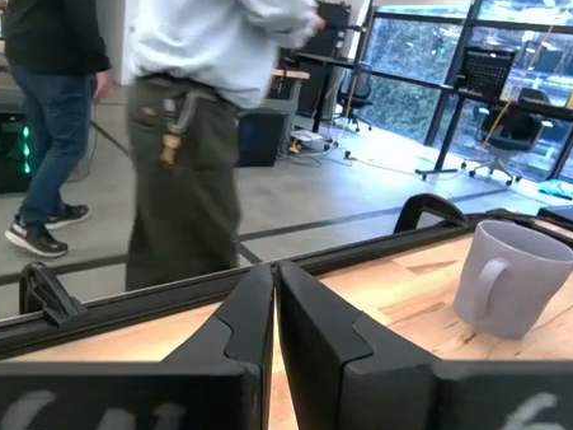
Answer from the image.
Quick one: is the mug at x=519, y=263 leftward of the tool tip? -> no
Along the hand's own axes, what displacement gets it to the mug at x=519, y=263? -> 26.5 cm to the right, 12.9 cm down, 25.7 cm forward
